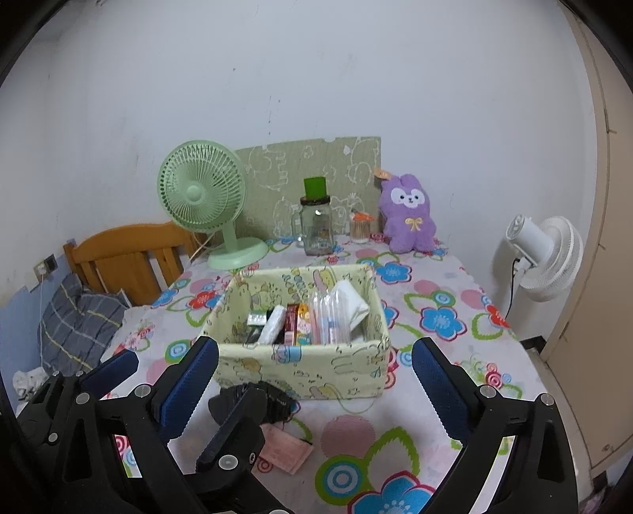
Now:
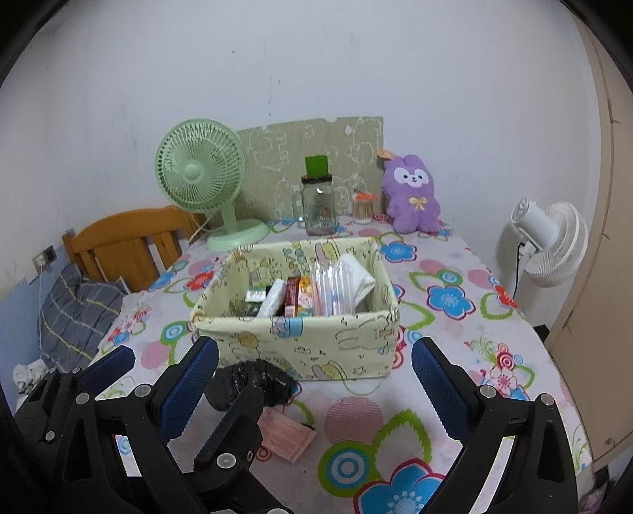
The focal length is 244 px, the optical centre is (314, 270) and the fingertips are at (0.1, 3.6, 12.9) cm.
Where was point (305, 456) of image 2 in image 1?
[303, 469]
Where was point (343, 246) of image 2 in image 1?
[340, 273]
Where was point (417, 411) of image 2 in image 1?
[407, 428]
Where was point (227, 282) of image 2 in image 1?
[229, 307]
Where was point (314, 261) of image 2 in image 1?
[312, 286]
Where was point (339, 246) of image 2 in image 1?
[336, 272]
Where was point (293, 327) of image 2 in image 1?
[293, 354]
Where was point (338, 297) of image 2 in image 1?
[335, 323]
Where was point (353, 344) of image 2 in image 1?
[348, 369]
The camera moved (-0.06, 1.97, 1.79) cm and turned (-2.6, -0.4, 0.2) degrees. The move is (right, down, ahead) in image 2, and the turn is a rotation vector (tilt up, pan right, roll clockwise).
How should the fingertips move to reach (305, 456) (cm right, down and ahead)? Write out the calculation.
Same point in image 1: (303, 469)
Lens distortion: too large to triangulate
Depth by eye: about 17.4 cm
Right of the camera: about -0.8 cm
Down from the camera: about 16.9 cm
From the fingertips = (right, down, depth) - fingertips = (-0.8, 16.9, 17.4) - (0.1, 3.6, 12.9) = (-0.9, 13.3, 4.5) cm
Would the fingertips close on that exact spot? no
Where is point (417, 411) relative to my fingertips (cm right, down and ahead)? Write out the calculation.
Same point in image 1: (407, 428)
Lens distortion: too large to triangulate
Depth by eye: about 19.8 cm
Right of the camera: about 10.3 cm
Down from the camera: about 14.1 cm
From the fingertips = (right, down, depth) - fingertips = (10.3, 14.1, 19.8) - (0.1, 3.6, 12.9) = (10.2, 10.5, 6.9) cm
Would the fingertips close on that exact spot? no
